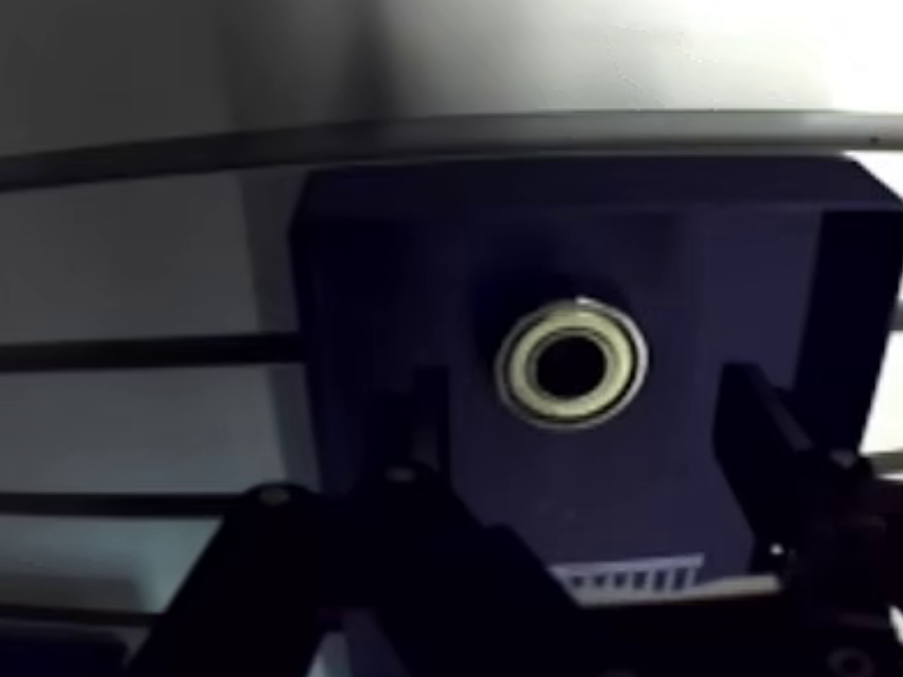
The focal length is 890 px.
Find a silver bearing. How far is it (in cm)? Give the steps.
Pixel: (573, 347)
Endpoints: (497, 363), (645, 363)
Size in pixels = 645 - 497 = 148 px
Real size ≈ 3.3 cm
Distance from the camera = focal length · real size / size in pixels = 890 · 3.3 / 148 = 19.8 cm
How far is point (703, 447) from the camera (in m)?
0.219
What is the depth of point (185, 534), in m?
0.242
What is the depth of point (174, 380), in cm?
21.5
